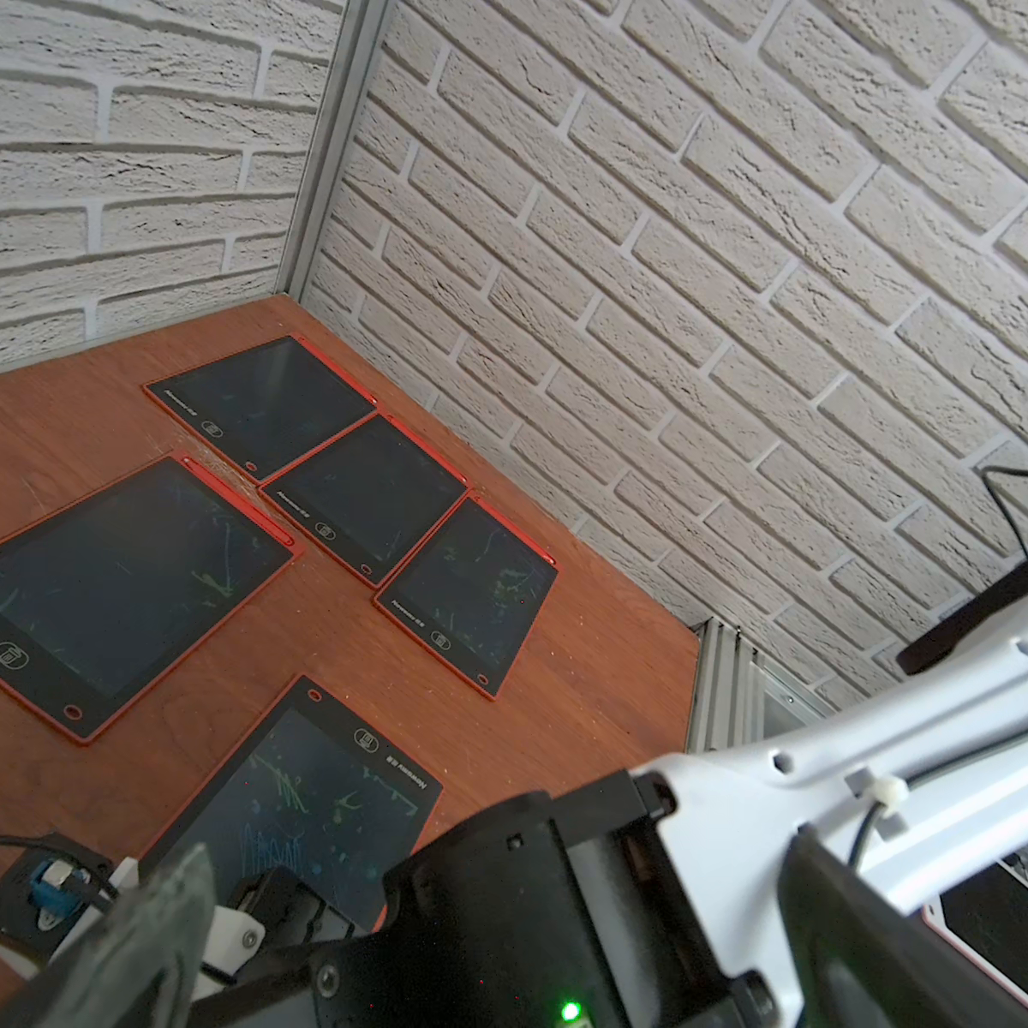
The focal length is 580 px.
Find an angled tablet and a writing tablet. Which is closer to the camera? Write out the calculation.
Angled tablet: at (265, 401), depth ≈ 61.2 cm
Writing tablet: at (82, 605), depth ≈ 40.2 cm
Depths: 40.2 < 61.2
Closer: writing tablet
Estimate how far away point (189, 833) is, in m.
0.352
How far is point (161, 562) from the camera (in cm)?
44.8
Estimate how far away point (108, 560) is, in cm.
42.9
